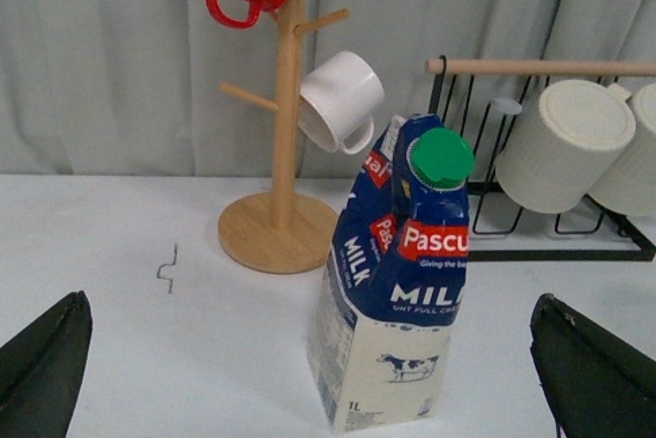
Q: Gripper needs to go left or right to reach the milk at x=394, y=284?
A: Right.
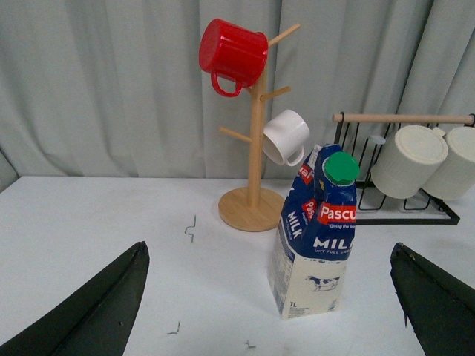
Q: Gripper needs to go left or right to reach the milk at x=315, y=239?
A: Right.
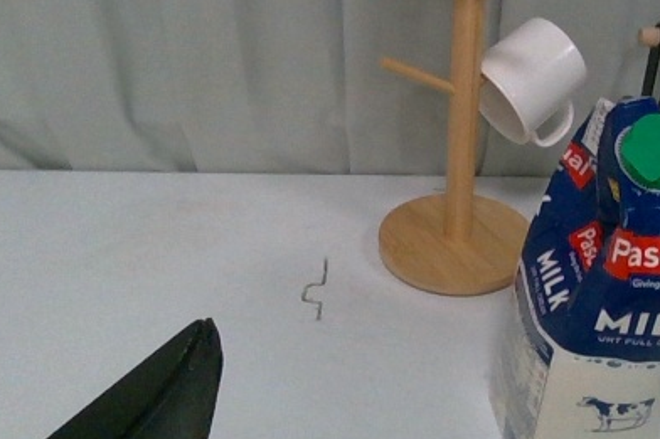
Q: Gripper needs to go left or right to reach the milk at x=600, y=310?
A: Right.
